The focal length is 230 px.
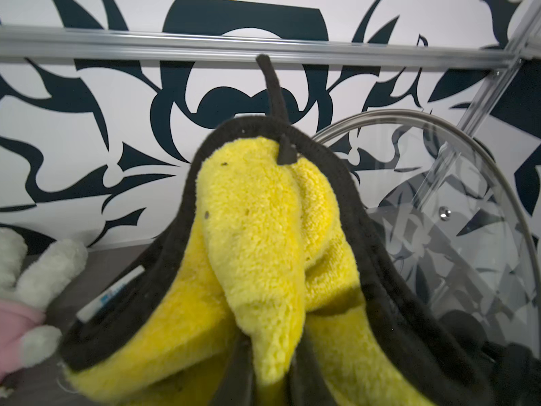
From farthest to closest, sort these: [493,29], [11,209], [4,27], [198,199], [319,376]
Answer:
[493,29]
[11,209]
[4,27]
[198,199]
[319,376]

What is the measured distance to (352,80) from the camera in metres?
0.471

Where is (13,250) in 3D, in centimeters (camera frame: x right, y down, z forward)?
(-45.5, 7.9, 39.6)

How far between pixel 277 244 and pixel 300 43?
1.361 feet

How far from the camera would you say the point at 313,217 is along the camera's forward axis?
8.3 cm

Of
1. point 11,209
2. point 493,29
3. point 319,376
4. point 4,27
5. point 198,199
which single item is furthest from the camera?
point 493,29

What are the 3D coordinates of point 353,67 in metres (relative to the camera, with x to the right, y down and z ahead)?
(0.168, -0.258, 0.456)

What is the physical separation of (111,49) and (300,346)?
42.5cm

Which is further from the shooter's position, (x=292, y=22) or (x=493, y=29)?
(x=493, y=29)

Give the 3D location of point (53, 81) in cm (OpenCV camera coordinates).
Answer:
(-33.1, -17.3, 33.5)

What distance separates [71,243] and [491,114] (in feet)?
3.218

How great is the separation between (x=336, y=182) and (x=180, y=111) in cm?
41.0

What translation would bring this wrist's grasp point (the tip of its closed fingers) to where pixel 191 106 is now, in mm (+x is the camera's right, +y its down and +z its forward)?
(-147, -218, 322)

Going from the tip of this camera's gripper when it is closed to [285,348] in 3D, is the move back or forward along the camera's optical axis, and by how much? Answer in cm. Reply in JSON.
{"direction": "back", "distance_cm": 3.1}

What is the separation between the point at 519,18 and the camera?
475 mm

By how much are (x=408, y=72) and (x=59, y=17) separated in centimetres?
62.2

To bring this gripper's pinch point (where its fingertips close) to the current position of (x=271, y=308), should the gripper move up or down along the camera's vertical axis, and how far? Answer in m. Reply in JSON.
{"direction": "up", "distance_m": 0.019}

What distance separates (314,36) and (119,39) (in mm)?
313

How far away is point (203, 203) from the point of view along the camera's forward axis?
0.079 metres

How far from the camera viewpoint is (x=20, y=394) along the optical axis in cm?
35.0

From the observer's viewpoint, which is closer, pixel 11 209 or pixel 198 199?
pixel 198 199

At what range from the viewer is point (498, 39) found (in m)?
0.490

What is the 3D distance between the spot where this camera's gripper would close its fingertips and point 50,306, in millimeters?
549

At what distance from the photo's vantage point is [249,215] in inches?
2.98

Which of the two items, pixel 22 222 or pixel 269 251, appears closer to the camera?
pixel 269 251

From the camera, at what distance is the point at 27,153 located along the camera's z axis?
38.3 cm

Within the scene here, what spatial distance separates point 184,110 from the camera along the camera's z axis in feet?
1.376
